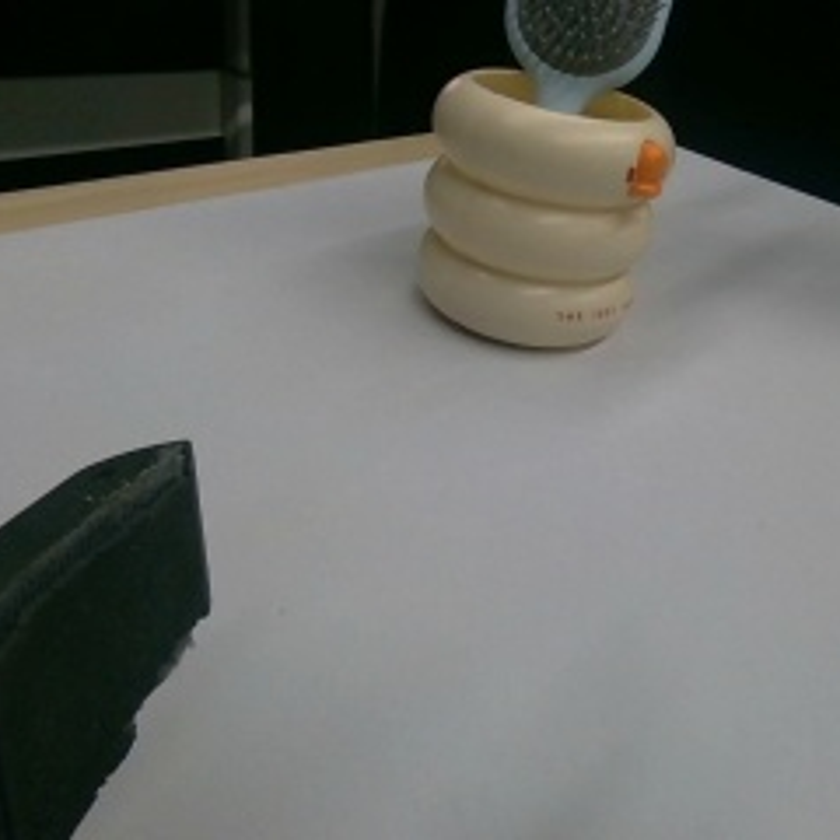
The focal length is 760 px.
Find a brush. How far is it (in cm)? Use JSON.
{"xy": [582, 43], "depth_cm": 29.9}
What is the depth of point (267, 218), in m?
0.403
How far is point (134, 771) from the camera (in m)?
0.157
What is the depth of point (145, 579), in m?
0.071
